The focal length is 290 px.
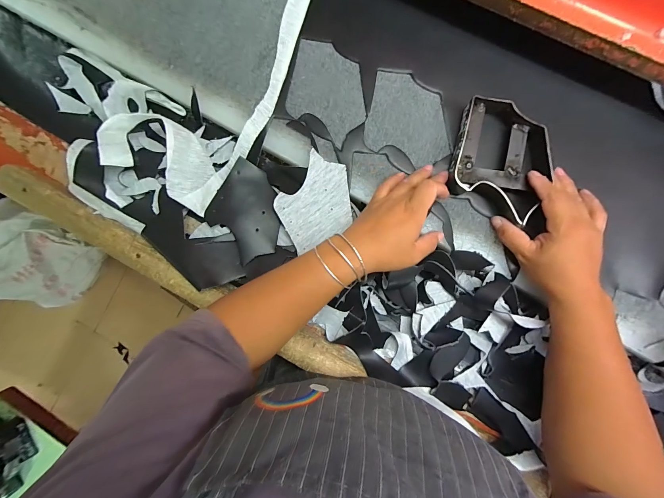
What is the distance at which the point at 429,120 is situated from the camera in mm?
373

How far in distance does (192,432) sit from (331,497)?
0.115m

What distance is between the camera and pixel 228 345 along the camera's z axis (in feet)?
0.912

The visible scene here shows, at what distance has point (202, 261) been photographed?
1.252 feet

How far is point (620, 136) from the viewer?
1.184 ft

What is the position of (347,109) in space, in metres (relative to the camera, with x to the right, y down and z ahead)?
(0.021, -0.187, 0.383)

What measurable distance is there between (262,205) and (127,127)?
0.228 metres

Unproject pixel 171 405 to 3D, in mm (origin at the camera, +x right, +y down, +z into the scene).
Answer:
(-123, 121, 219)

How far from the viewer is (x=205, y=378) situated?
0.826 feet

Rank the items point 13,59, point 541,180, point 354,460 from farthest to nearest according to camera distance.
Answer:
point 13,59
point 541,180
point 354,460

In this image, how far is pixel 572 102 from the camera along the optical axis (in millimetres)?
372

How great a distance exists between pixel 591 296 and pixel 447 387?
202mm

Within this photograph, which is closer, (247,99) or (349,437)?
(349,437)

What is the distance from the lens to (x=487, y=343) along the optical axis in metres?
0.383

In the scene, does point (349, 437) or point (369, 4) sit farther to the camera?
point (369, 4)

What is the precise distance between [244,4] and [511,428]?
0.669m

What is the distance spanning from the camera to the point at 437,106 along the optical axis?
37.2cm

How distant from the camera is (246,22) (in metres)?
0.397

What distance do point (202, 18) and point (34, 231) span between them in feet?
4.191

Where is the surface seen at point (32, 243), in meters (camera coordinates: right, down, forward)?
(-1.190, -0.023, 1.132)

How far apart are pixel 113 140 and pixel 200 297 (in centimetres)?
25.2

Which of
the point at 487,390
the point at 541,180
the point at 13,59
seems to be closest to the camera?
the point at 541,180

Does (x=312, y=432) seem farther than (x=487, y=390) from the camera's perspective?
No
